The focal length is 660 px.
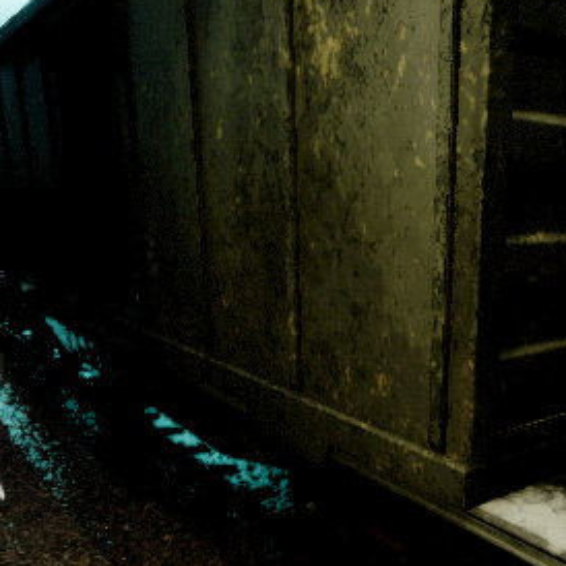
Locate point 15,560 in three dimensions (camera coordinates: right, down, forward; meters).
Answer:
(-2.12, 2.30, 5.69)

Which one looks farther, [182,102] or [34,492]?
[34,492]

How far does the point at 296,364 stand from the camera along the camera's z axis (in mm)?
4156

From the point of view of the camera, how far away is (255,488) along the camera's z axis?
6.84 meters

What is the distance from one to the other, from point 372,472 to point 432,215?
1.53 meters

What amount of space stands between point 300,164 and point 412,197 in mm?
1019

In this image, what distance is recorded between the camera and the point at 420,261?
3131mm

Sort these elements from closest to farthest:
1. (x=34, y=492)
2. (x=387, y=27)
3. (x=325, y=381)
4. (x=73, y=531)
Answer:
1. (x=387, y=27)
2. (x=325, y=381)
3. (x=73, y=531)
4. (x=34, y=492)

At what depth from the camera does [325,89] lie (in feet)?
12.3

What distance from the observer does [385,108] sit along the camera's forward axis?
3.30 metres

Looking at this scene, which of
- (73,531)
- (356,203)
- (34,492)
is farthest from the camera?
(34,492)

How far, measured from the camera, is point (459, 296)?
288 centimetres

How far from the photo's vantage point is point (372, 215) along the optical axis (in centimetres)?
344

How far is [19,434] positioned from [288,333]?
616 cm

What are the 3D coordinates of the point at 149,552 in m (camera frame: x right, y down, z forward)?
(-1.11, 2.32, 5.73)

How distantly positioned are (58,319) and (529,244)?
705 centimetres

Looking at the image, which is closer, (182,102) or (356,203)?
(356,203)

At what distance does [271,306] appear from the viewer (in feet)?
14.6

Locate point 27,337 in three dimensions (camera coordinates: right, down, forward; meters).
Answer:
(-5.11, 1.28, 15.25)

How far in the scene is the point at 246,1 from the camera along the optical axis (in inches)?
174

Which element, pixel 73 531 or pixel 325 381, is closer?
pixel 325 381

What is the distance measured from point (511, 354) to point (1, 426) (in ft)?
27.1

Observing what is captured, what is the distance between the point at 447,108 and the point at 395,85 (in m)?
0.44
